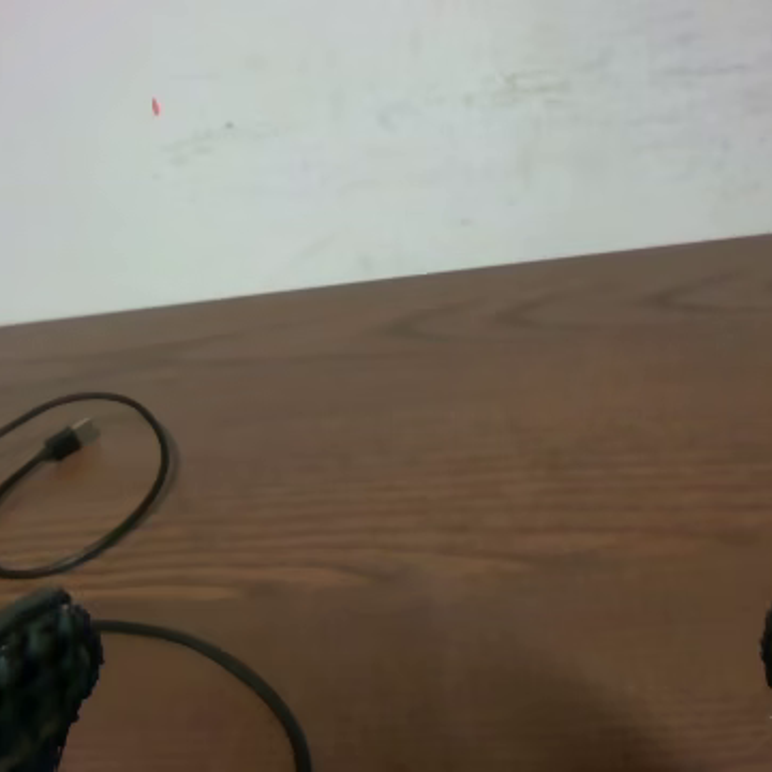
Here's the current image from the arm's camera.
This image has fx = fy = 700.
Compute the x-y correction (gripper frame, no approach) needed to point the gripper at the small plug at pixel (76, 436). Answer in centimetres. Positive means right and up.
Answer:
[-23.0, -15.4]
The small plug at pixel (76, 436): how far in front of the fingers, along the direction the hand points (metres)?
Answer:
0.316
